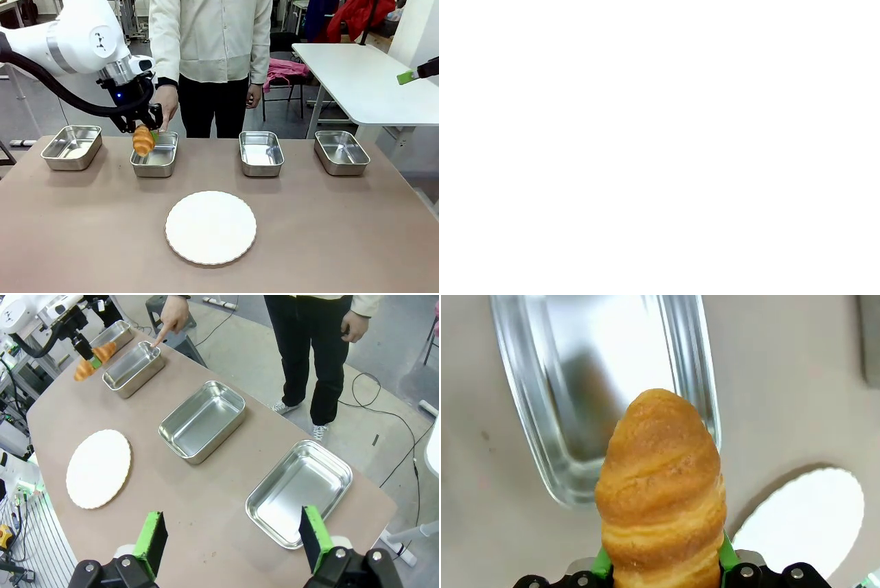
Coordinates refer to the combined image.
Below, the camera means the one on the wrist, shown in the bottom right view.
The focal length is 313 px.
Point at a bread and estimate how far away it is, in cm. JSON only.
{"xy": [663, 509], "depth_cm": 10.5}
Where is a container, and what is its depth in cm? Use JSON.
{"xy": [592, 352], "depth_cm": 22.8}
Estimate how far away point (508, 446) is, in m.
0.246
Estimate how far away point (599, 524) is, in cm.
29.0
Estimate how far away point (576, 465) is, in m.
0.254
